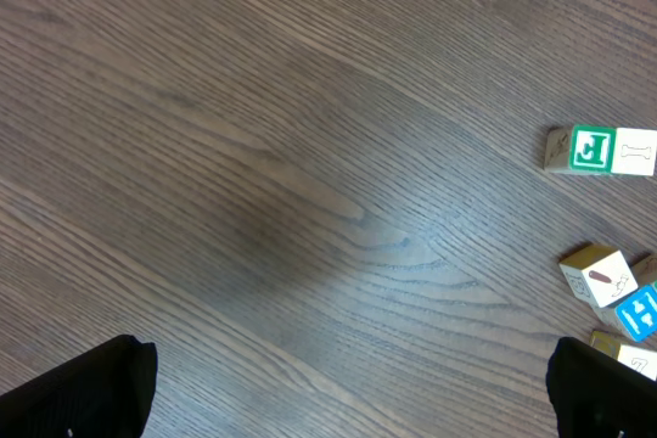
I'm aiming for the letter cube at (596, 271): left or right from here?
Right
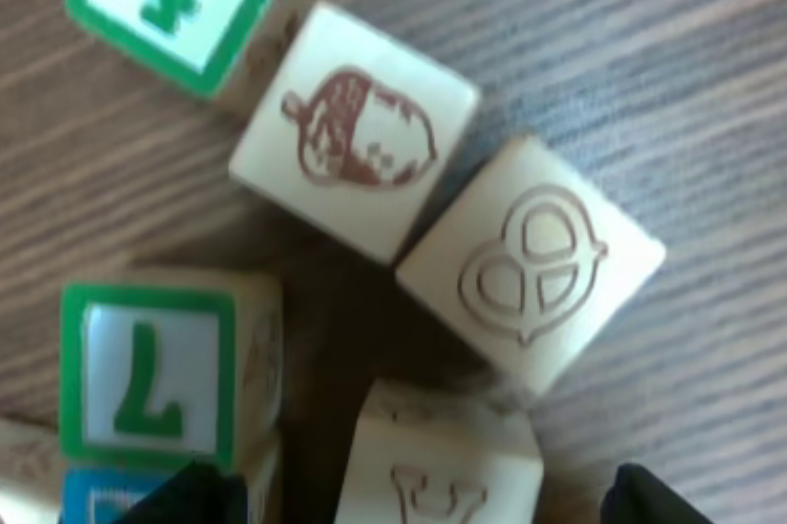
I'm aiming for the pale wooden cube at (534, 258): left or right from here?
Right
